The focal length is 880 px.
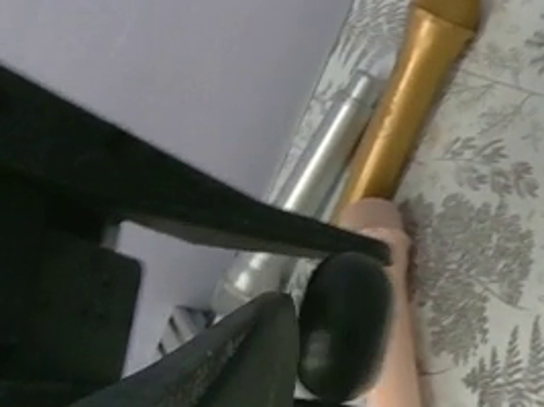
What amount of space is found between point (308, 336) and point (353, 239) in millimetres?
36

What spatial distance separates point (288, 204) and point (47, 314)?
1.549 feet

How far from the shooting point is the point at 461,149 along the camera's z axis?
58.5 centimetres

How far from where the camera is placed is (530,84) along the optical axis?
539mm

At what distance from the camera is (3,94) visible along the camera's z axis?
209 mm

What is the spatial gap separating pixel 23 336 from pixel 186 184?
5.6 centimetres

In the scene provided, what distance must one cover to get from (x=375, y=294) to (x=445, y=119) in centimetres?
40.8

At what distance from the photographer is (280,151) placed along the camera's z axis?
90.7 centimetres

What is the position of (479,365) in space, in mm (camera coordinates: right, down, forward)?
(124, 97, 515)

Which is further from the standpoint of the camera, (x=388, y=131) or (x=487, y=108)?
(x=388, y=131)

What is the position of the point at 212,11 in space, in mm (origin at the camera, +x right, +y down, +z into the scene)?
(-49, -175, 833)

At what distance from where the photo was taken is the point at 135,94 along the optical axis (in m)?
0.838

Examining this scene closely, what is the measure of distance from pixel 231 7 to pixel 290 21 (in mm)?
58

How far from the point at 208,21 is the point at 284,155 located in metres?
0.140

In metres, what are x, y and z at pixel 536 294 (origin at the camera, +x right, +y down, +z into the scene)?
(0.151, 0.052, 0.488)

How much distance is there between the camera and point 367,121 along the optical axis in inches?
27.15

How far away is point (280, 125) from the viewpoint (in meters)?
0.897

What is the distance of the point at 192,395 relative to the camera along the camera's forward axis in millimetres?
100

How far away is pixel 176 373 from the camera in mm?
109
